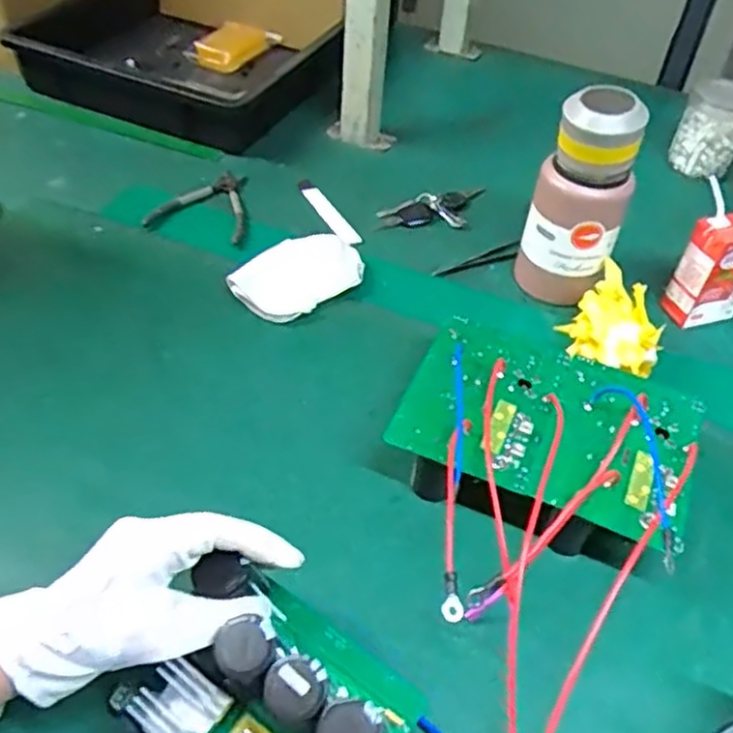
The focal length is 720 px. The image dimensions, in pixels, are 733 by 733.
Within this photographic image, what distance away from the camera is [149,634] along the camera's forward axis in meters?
0.381

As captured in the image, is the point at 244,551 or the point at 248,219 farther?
the point at 248,219

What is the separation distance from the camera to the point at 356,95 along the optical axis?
871 millimetres

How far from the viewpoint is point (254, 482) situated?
1.852ft

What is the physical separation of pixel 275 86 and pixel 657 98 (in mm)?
575

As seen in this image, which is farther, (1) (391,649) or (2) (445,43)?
(2) (445,43)

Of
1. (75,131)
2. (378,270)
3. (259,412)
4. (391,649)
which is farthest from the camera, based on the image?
(75,131)

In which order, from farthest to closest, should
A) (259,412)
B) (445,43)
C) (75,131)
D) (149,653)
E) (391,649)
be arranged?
(445,43), (75,131), (259,412), (391,649), (149,653)

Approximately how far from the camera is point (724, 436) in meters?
0.617

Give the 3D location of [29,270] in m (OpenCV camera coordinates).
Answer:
(-0.329, -0.094, 0.703)

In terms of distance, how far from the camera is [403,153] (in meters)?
0.916

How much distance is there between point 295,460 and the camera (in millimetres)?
574

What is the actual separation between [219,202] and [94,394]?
0.851 ft

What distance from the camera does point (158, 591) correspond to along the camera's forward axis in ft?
1.248

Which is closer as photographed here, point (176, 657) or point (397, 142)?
point (176, 657)

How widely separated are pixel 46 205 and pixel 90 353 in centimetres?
19.8

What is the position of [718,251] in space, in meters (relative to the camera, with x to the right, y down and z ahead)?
(0.325, -0.106, 0.666)

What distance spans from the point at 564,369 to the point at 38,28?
0.690 metres

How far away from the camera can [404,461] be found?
57.0cm

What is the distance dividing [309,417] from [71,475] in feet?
0.626

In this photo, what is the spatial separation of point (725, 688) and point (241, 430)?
395mm

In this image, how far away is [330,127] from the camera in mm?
923

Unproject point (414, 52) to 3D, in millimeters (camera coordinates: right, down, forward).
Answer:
(72, -473, 1085)
